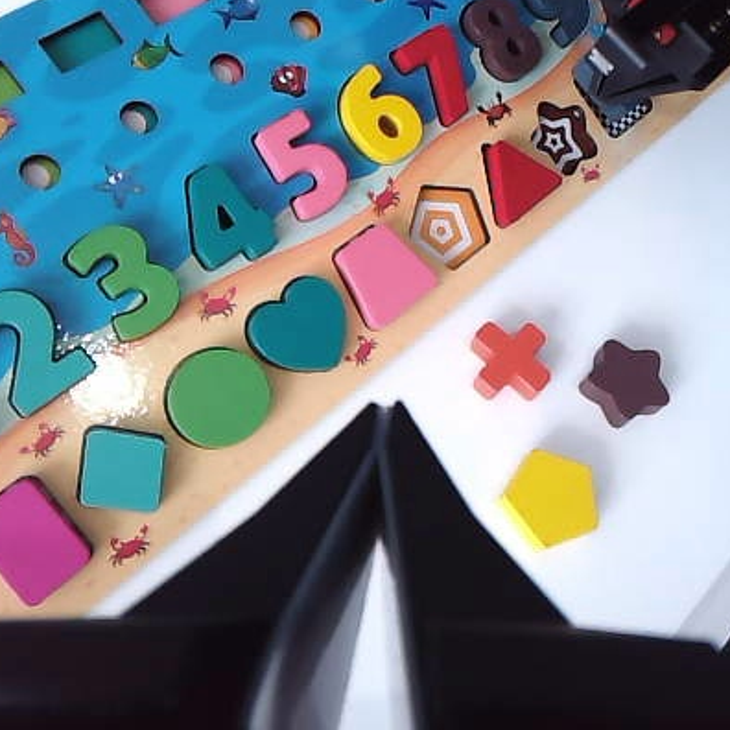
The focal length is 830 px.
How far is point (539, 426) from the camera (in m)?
0.323
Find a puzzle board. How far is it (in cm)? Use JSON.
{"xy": [80, 200], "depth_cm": 28.7}
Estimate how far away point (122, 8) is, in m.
0.306
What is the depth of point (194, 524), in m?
0.283
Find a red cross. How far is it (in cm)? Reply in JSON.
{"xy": [511, 356], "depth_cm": 32.4}
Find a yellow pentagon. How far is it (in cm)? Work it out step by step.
Position in the image: (548, 498)
Edges: (525, 459), (580, 533)
Size in pixels = √((580 − 525)² + (533 − 459)²) = 92 px
Real size ≈ 3.2 cm
Depth = focal length × real size / size in pixels = 830 × 3.2 / 92 = 28.9 cm
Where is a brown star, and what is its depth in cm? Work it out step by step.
Position in the image: (622, 384)
Edges: (598, 351), (655, 411)
Size in pixels = √((655 − 598)² + (411 − 351)²) = 83 px
Real size ≈ 3.1 cm
Depth = focal length × real size / size in pixels = 830 × 3.1 / 83 = 31.0 cm
